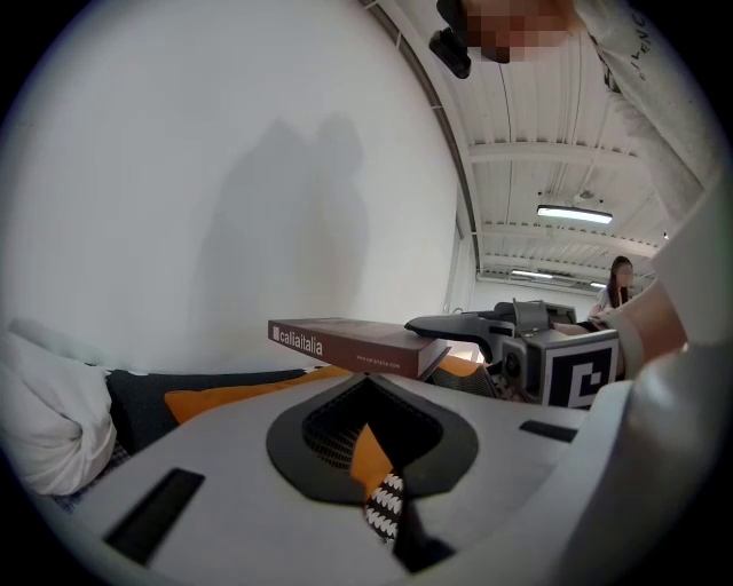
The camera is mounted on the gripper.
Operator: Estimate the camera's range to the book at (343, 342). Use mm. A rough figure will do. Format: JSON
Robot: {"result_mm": 163}
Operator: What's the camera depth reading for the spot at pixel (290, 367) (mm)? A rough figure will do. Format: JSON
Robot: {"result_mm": 438}
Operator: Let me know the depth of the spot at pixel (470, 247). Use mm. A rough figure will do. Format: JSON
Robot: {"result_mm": 3388}
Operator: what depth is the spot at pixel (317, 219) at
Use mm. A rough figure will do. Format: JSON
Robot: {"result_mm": 450}
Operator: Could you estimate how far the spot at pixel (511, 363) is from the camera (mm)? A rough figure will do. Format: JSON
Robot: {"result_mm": 100}
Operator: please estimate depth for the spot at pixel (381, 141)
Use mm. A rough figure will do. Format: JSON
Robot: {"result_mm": 615}
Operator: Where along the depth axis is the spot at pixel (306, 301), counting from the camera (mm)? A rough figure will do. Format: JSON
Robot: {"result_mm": 461}
